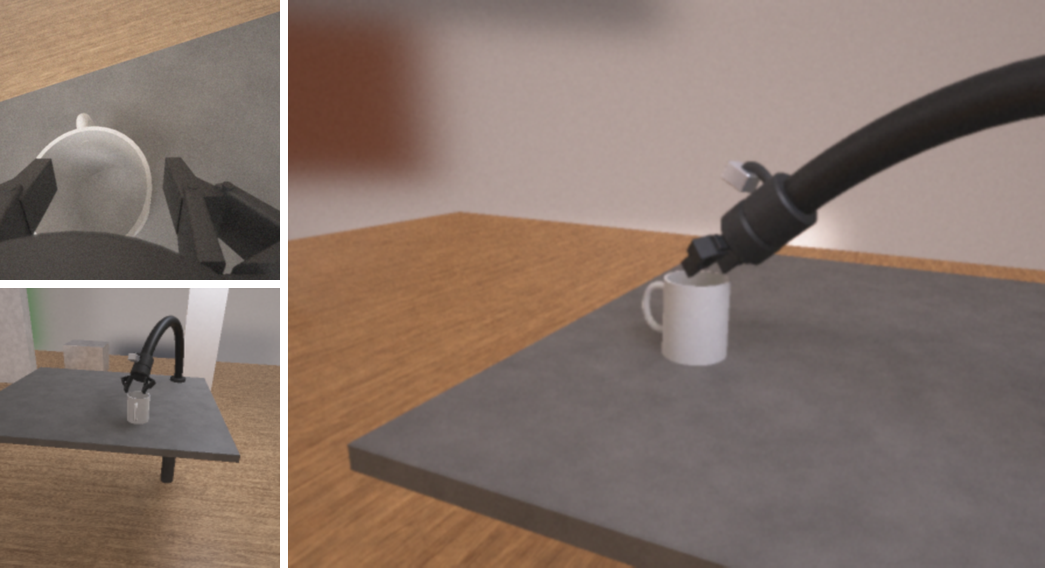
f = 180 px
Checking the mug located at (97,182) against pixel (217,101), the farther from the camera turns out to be pixel (217,101).
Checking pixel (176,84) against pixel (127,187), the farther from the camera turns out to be pixel (176,84).
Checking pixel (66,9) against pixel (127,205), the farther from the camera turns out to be pixel (66,9).
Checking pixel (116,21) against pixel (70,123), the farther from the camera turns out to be pixel (116,21).
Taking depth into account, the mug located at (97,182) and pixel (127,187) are 4 cm apart.
